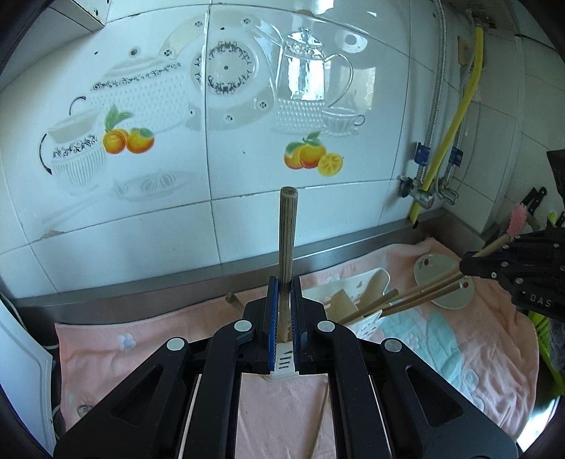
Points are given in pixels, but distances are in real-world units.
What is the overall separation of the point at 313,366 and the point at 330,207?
308mm

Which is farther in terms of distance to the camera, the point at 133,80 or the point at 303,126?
the point at 303,126

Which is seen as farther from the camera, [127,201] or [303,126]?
[303,126]

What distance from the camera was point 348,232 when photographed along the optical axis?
410mm

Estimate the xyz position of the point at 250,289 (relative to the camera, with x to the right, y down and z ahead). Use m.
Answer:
(-0.056, 0.099, 0.339)

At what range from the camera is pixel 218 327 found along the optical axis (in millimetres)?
317

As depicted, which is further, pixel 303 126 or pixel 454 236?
pixel 454 236

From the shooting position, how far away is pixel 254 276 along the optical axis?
33.2 cm

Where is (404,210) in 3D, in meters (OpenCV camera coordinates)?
(0.282, -0.043, 0.458)

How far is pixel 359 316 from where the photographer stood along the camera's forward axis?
9.35 inches

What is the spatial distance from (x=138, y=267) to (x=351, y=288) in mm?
311

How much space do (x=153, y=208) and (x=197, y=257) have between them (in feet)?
0.331

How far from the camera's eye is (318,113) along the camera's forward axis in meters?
0.255

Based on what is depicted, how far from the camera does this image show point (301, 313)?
87 millimetres

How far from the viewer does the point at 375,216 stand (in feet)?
1.380

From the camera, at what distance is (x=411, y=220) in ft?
1.550

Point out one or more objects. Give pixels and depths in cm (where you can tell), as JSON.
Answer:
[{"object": "wooden chopstick", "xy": [286, 233]}, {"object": "caddy", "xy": [368, 325], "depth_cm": 24.9}, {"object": "loose chopstick", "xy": [395, 300]}]

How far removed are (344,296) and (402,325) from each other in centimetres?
19.9
